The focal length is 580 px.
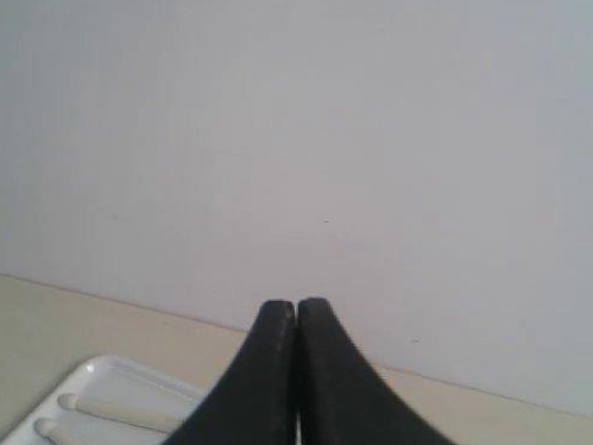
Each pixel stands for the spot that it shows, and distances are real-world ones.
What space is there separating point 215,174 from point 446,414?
0.313 meters

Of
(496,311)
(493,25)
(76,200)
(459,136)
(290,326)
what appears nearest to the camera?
(290,326)

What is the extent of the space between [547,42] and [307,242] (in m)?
0.269

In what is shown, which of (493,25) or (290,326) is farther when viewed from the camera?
(493,25)

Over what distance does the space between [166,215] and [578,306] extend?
389 mm

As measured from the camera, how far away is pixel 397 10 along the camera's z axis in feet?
1.378

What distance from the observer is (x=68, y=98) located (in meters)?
0.557

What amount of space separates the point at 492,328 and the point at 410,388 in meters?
0.104

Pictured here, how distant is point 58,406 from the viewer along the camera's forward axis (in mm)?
568

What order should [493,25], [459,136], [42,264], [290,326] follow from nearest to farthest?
1. [290,326]
2. [493,25]
3. [459,136]
4. [42,264]

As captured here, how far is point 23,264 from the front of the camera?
720 mm

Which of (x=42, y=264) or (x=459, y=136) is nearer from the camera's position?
(x=459, y=136)

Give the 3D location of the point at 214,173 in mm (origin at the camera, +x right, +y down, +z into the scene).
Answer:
(-78, -47, 551)

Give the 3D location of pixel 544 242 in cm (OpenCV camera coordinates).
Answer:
(20.1, 1.5, 48.4)

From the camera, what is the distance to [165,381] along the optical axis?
1.944ft

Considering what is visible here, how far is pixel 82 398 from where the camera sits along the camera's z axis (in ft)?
1.894

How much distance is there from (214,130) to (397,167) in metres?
0.167

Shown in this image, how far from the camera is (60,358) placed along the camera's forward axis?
0.618 m

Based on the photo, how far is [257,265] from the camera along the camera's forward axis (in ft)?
1.966

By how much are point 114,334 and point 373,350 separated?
0.278 m

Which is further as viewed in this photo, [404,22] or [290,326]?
[404,22]

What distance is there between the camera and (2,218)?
68.5cm

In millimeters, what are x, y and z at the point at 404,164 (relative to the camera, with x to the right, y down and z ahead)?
(90, -48, 485)
